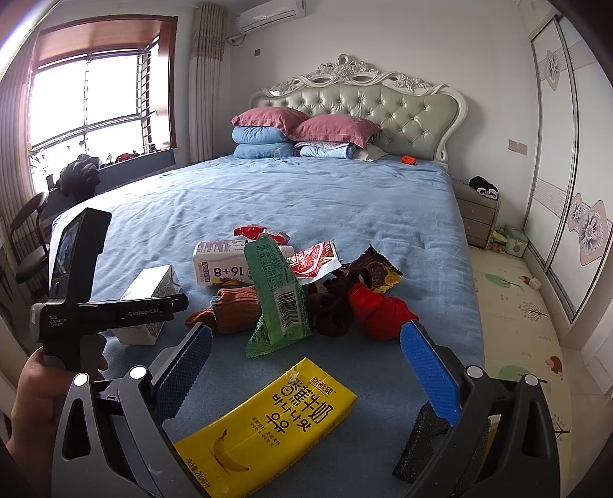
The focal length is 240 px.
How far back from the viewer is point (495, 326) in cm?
81.2

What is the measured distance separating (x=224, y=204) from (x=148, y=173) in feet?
6.097

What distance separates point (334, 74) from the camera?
1667 millimetres

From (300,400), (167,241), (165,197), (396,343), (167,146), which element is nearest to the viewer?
(300,400)

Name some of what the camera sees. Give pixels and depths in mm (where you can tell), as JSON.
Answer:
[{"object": "yellow banana-milk carton", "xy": [267, 425], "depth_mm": 111}, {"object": "nightstand", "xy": [478, 214], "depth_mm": 1377}, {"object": "milk carton", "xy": [149, 295]}, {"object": "black foam block", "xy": [425, 448]}]

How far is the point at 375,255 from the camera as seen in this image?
1.014ft

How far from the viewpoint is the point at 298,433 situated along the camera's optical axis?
0.354 ft

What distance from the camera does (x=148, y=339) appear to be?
19.0 centimetres

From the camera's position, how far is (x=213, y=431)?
102 mm

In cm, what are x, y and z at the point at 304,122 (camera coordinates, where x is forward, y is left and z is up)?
(164.1, 0.7, 106.4)

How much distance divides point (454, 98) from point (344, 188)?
1.581 meters

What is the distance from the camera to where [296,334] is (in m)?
0.207

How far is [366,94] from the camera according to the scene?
5.317 feet

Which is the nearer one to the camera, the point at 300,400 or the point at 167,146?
the point at 300,400

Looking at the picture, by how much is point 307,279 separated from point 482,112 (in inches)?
85.37

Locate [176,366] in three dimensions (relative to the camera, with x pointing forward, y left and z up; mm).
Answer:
(73, 49, -42)

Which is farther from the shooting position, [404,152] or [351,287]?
[404,152]

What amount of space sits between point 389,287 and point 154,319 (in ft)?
0.879
